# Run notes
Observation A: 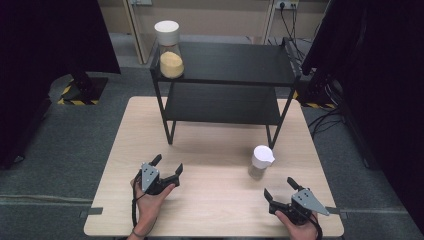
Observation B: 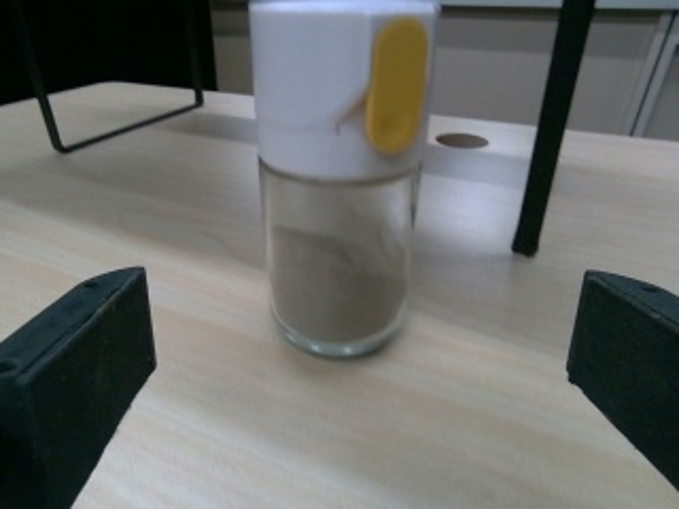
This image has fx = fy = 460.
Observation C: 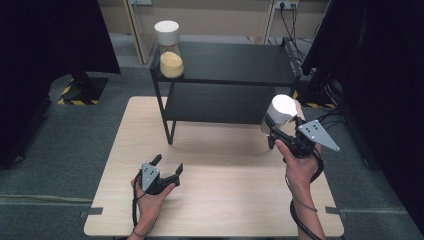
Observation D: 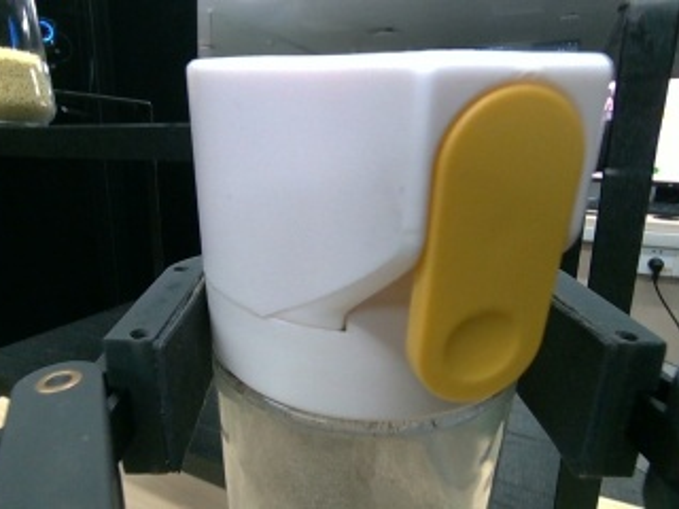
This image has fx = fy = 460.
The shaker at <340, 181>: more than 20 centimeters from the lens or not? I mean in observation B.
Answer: No
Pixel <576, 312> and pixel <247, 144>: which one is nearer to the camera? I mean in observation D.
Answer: pixel <247, 144>
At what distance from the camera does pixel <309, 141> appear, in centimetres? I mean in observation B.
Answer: 15.8
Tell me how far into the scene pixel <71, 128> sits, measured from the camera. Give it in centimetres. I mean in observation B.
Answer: 49.7
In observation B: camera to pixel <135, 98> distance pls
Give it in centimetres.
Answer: 61.3
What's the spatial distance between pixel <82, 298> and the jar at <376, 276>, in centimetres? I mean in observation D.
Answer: 155.9
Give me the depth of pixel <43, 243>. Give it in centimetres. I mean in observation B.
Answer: 28.8
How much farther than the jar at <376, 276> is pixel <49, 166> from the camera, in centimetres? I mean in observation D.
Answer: 121.0
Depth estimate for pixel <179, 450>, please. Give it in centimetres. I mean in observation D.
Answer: 7.6
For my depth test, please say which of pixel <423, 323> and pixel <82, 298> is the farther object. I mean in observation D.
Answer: pixel <82, 298>
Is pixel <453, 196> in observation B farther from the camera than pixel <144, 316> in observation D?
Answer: Yes
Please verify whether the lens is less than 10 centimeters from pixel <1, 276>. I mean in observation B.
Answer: No
